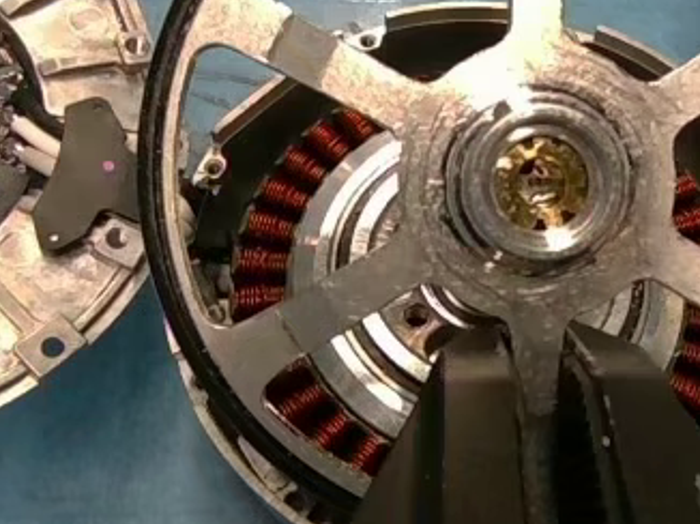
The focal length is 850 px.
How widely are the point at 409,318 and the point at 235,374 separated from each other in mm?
39

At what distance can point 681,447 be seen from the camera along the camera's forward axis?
0.069 m

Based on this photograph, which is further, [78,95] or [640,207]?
[78,95]

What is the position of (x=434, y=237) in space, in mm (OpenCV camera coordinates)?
(9, -3, 90)

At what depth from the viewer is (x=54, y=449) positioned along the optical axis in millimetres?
144

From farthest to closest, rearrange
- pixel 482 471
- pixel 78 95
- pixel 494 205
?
pixel 78 95 → pixel 494 205 → pixel 482 471

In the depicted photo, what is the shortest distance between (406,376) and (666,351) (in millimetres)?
39

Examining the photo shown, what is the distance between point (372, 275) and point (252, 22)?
0.030 m

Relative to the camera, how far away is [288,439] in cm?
9.9

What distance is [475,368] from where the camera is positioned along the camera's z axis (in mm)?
84

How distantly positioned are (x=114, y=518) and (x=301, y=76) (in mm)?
83

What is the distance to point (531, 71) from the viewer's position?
86 millimetres

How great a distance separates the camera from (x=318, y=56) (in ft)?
0.300

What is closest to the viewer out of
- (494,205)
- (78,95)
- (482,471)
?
(482,471)

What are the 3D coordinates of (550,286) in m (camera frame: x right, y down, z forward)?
(0.022, 0.003, 0.090)

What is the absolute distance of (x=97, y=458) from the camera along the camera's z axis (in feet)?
0.468

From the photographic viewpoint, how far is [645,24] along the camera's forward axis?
183mm

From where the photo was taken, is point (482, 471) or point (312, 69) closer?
point (482, 471)

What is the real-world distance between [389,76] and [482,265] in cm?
2.3

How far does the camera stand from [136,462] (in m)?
0.142

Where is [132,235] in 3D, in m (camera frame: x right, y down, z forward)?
(-0.029, -0.004, 0.120)

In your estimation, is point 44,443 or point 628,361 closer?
point 628,361

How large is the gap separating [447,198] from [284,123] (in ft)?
0.187
